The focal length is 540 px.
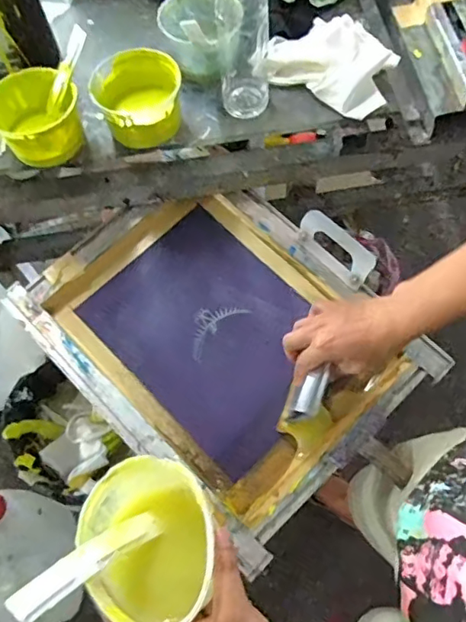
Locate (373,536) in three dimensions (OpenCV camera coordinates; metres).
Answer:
(0.204, 0.328, 0.770)

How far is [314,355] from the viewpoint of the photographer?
1.913 ft

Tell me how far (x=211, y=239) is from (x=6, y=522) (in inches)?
27.87

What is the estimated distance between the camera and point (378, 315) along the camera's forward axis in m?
0.543

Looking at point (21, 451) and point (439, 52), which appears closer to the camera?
point (439, 52)

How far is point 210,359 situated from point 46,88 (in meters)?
0.426

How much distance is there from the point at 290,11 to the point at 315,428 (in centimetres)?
60.6

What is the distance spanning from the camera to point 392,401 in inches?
26.92

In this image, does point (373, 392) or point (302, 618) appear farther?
point (302, 618)

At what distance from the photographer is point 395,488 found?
0.635 metres

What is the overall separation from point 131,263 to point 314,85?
0.356 metres

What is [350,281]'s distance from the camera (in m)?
0.744

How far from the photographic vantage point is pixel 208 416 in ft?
2.359

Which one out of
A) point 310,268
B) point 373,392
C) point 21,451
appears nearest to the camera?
point 373,392

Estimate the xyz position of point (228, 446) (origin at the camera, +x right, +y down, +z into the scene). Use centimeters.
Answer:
(-0.6, 17.7, 70.2)

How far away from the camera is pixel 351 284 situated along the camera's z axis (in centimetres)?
74.3

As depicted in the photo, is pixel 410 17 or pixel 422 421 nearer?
pixel 410 17

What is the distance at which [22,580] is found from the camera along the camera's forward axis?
101.4cm

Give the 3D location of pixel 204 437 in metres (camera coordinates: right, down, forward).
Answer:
(-0.037, 0.167, 0.706)

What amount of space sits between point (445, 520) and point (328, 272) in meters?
0.433

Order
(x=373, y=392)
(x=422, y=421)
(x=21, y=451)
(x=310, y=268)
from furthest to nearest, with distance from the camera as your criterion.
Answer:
1. (x=422, y=421)
2. (x=21, y=451)
3. (x=310, y=268)
4. (x=373, y=392)

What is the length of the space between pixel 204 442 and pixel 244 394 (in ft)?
0.275

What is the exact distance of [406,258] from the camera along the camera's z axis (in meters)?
1.724
